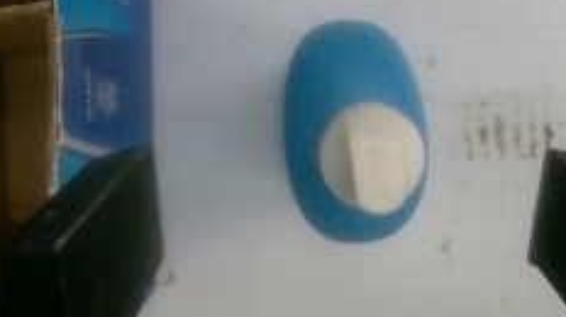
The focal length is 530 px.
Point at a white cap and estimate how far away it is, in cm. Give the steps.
Pixel: (372, 145)
Edges: (325, 133), (419, 180)
Span in pixels = √((419 − 325)² + (180 − 133)²) = 105 px
Real span ≈ 3.2 cm
Depth = focal length × real span ÷ span in pixels = 530 × 3.2 ÷ 105 = 16.2 cm
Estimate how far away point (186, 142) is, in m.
0.35
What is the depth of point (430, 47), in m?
0.35
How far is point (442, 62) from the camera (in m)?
0.35
